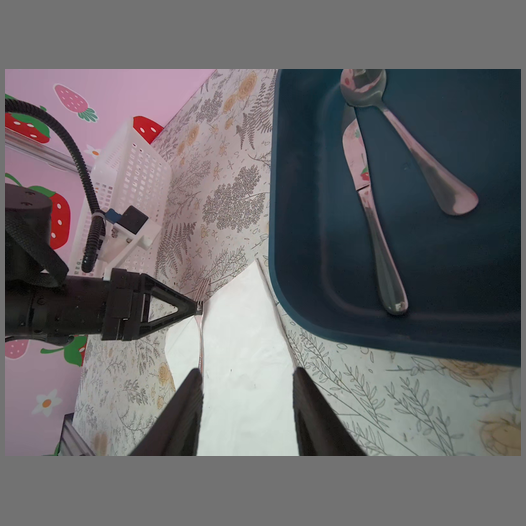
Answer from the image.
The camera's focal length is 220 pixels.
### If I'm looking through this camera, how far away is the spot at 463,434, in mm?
Roughly 135 mm

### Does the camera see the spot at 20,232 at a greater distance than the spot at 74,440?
No

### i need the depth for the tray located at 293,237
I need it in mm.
Roughly 178 mm

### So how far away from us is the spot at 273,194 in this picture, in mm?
Roughly 169 mm

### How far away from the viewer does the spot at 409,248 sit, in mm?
Roughly 164 mm

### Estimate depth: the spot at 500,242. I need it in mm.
Roughly 136 mm

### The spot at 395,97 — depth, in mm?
Roughly 189 mm

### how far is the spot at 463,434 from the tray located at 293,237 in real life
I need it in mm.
Roughly 150 mm

